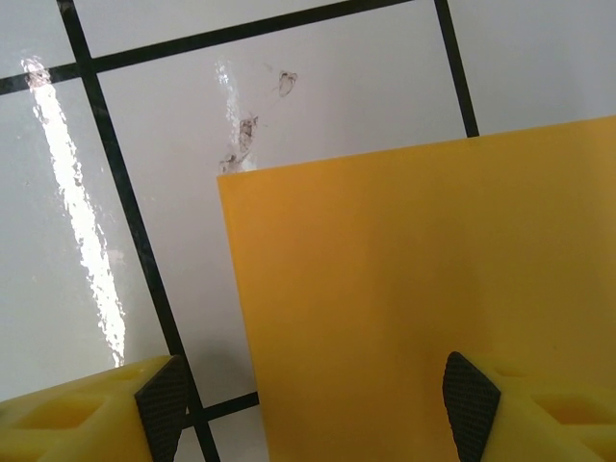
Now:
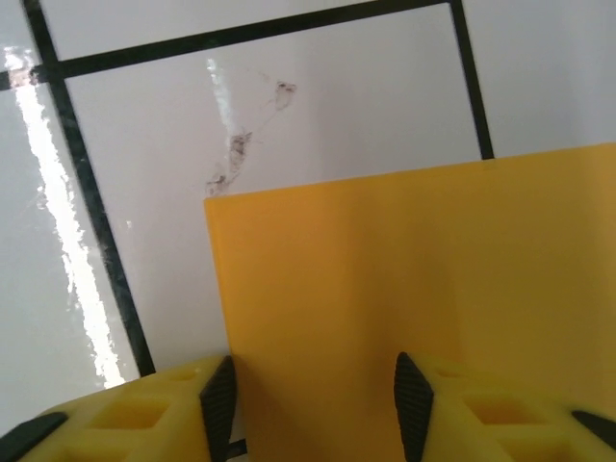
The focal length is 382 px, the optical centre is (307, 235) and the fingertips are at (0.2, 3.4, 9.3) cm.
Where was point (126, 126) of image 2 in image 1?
[149, 113]
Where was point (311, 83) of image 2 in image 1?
[311, 71]
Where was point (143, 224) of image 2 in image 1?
[164, 199]
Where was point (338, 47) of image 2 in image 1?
[334, 39]
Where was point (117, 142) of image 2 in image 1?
[142, 128]
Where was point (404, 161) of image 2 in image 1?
[398, 139]
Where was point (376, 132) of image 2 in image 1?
[372, 114]
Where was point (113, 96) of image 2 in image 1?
[137, 88]
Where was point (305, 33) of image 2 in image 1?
[304, 27]
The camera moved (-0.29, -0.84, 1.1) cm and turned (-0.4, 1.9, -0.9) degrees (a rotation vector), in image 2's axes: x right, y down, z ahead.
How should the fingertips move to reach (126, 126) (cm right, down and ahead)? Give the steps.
Same point in image 1: (149, 113)
Lens distortion: small
Without the rotation = (149, 113) rotated by (0.4, -1.9, 0.9) degrees = (136, 106)
Parallax in y = 106 - 126 = -20 px
Pixels from centre = 106 - 235 = -129 px
Depth = (focal length * move down - pixels from centre * move ahead) / parallax = (382 * (-0.84) - (-129) * 1.1) / (-20) = (-320.88 - (-141.9)) / (-20) = -178.98 / (-20) = 8.9 cm
Right of the camera = (x - centre x) * depth / focal length = (126 - 307) * 8.9 / 382 = -4.2 cm
Down from the camera = (y - centre y) * depth / focal length = (126 - 235) * 8.9 / 382 = -2.5 cm
From the fingertips = (right, down, depth) - fingertips = (-4.2, -2.5, 8.9) - (0.2, 3.4, 9.3) = (-4.4, -5.9, -0.4) cm
Between the fingers? no
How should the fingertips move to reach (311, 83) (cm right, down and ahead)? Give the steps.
Same point in image 1: (311, 71)
Lens distortion: small
Without the rotation = (311, 71) rotated by (0.4, -1.9, 0.9) degrees = (301, 68)
Parallax in y = 68 - 83 = -15 px
Pixels from centre = 68 - 235 = -167 px
Depth = (focal length * move down - pixels from centre * move ahead) / parallax = (382 * (-0.84) - (-167) * 1.1) / (-15) = (-320.88 - (-183.7)) / (-15) = -137.18 / (-15) = 9.1 cm
Right of the camera = (x - centre x) * depth / focal length = (311 - 307) * 9.1 / 382 = 0.1 cm
Down from the camera = (y - centre y) * depth / focal length = (83 - 235) * 9.1 / 382 = -3.6 cm
From the fingertips = (right, down, depth) - fingertips = (0.1, -3.6, 9.1) - (0.2, 3.4, 9.3) = (-0.1, -7.0, -0.2) cm
Between the fingers? no
